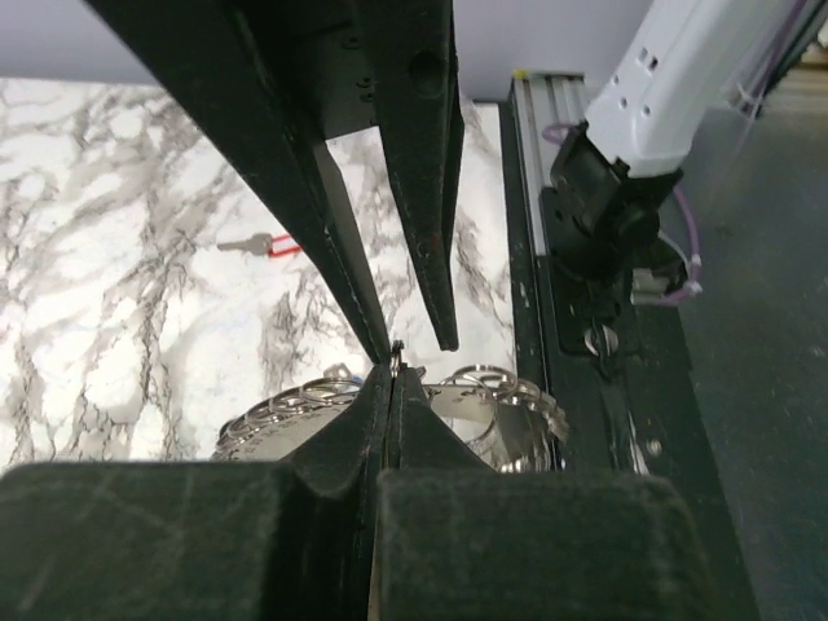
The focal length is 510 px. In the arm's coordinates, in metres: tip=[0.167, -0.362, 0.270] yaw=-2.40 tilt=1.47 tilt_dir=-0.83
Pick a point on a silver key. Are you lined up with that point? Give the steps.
Silver key: pixel (260, 245)
Going straight down, the gripper lands at: (401, 543)
Offset right in the image: about -0.143 m
Offset up in the image: about 0.266 m
Image right, in the arm's axes = (cos(yaw), sin(yaw)) = (cos(-2.40), sin(-2.40)) = (-0.737, -0.675)
Image up, in the arm's axes = (-sin(yaw), cos(yaw)) = (0.675, -0.737)
Move = offset right * image right + offset up * image up = -0.143 * (-0.737, -0.675) + 0.266 * (0.675, -0.737) = (0.285, -0.100) m
Target = tip + move = (0.167, -0.362) + (0.285, -0.100) = (0.452, -0.462) m
Distance to move = sqrt(0.285^2 + (-0.100)^2) = 0.302 m
Lined up (within 0.02 m)? 0.302 >= 0.02, so no
